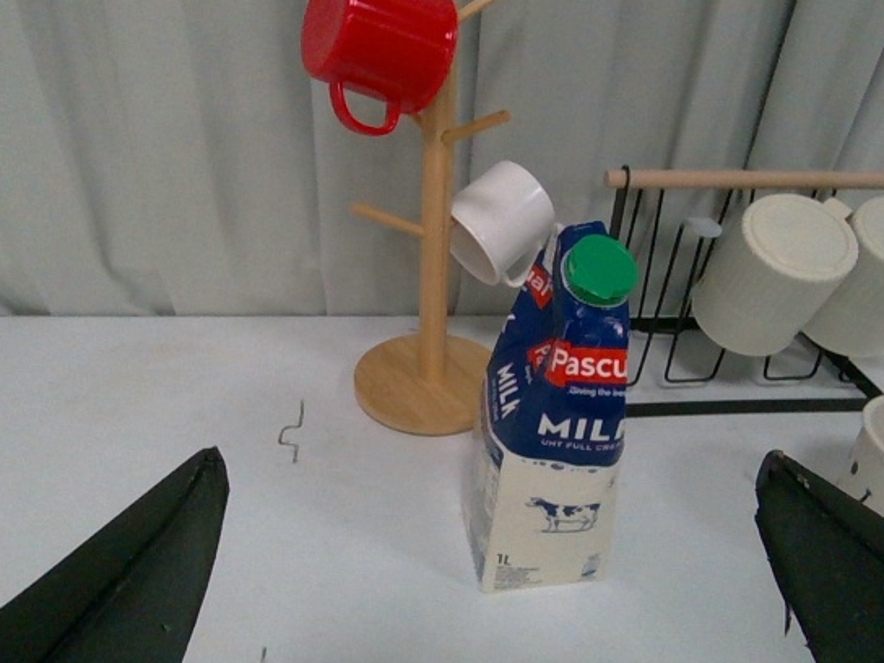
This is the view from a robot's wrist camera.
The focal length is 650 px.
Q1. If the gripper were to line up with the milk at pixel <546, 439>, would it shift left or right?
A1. right

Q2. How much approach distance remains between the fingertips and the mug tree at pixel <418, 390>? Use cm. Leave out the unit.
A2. 33.6

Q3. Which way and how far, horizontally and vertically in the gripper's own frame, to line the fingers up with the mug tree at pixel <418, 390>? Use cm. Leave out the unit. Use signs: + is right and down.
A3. (-1.0, 23.4)

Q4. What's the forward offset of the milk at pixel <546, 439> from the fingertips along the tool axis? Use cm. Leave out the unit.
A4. 15.4

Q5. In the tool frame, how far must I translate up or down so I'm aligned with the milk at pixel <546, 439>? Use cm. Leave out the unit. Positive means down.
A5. 12.9

